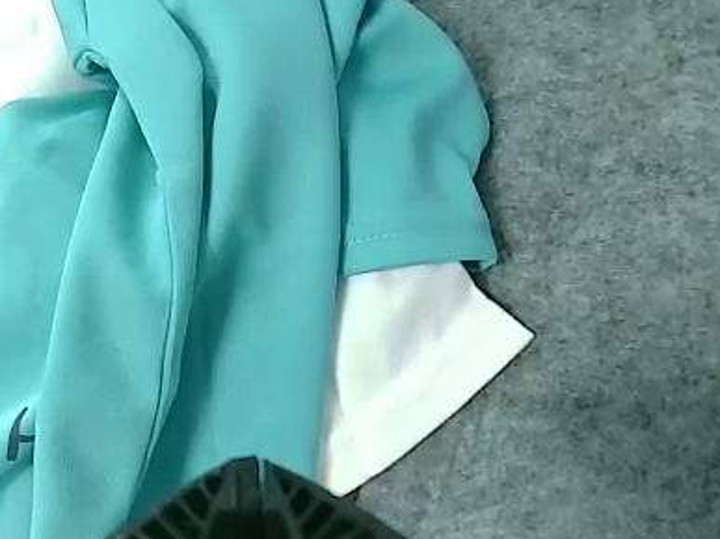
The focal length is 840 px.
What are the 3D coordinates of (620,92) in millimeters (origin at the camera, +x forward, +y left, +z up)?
(287, -85, 58)

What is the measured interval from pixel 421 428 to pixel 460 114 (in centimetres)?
10.0

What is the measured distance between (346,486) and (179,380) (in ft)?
0.20

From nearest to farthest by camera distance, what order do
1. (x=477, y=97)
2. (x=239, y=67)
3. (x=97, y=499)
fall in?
1. (x=97, y=499)
2. (x=239, y=67)
3. (x=477, y=97)

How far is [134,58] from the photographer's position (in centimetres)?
23.9

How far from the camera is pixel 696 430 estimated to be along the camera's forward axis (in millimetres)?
248

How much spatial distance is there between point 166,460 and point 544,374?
11.8 cm

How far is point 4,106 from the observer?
0.798 ft

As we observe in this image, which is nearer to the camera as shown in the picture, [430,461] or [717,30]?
[430,461]

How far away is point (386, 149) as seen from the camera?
0.26 m

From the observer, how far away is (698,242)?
26.5cm

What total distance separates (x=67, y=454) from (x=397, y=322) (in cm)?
10.2

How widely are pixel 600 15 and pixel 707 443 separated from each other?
14.6cm

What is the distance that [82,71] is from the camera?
24.5 centimetres

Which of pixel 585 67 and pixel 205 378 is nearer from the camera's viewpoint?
pixel 205 378

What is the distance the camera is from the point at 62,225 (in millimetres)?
234

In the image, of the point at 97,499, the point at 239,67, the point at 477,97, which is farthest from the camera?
the point at 477,97

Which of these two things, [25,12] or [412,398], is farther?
[25,12]

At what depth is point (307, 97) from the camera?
246mm

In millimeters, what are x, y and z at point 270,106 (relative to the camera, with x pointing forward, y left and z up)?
(241, 25, 46)

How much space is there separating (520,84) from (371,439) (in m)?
0.13

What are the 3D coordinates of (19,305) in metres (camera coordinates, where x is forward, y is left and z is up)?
(0.232, 0.096, -0.010)

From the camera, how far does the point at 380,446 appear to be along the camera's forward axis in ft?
0.83
